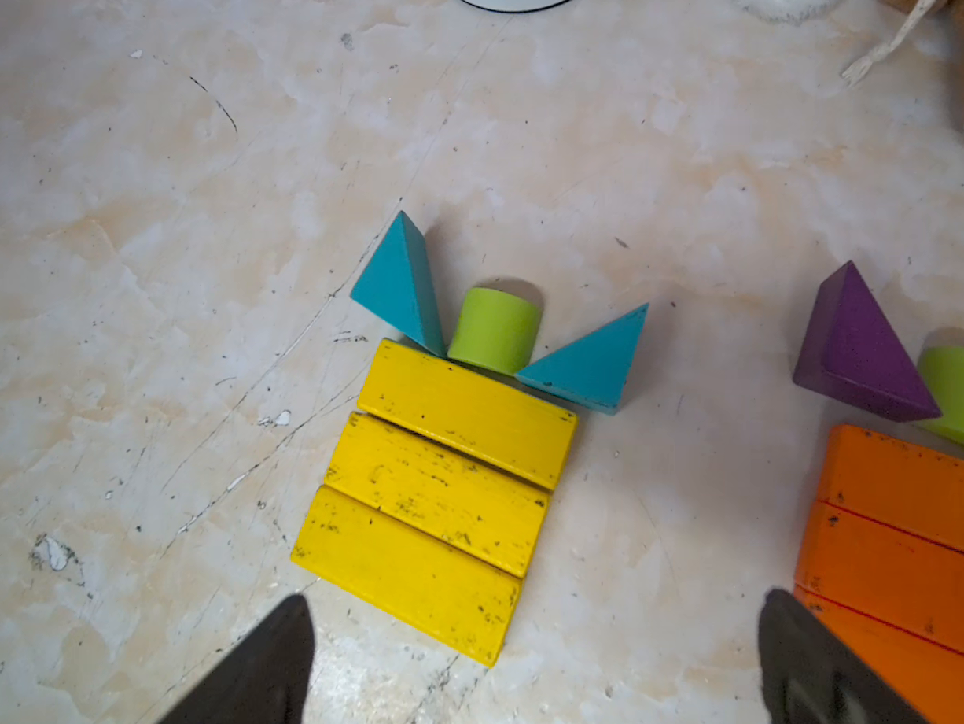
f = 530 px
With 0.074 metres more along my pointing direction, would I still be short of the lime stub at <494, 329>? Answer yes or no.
yes

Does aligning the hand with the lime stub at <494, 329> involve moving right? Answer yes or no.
no

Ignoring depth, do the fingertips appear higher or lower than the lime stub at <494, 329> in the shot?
lower

